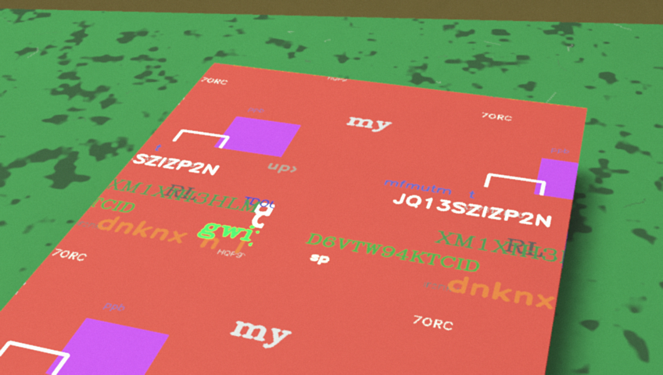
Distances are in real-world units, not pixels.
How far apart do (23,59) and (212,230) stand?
17.0 centimetres

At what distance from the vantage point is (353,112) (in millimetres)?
272

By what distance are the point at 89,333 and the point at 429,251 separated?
7.9cm

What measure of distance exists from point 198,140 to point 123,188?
29mm

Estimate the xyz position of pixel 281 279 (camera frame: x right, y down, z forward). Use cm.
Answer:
(-1.1, 2.1, 21.2)

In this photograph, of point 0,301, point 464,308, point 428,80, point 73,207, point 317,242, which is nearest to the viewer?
point 464,308

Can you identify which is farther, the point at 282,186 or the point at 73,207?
the point at 73,207

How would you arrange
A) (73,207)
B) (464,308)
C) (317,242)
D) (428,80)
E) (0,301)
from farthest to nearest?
1. (428,80)
2. (73,207)
3. (0,301)
4. (317,242)
5. (464,308)

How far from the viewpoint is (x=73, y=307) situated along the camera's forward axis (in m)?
0.206

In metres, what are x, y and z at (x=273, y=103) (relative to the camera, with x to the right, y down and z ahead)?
(-0.017, -0.025, 0.277)

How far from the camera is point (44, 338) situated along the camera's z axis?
0.198m

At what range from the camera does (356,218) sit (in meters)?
0.230

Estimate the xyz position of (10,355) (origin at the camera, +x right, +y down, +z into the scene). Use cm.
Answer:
(-6.7, 3.5, 19.4)

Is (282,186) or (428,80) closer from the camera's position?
(282,186)

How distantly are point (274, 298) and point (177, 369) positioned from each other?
28 mm

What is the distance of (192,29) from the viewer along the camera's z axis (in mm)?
376

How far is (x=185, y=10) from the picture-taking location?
2278mm

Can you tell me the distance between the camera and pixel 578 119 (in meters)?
0.264

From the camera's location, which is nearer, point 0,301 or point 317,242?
point 317,242

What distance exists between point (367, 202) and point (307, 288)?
3.5 centimetres

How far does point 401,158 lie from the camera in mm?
251

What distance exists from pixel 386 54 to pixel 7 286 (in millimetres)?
169

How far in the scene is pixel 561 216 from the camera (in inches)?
8.97
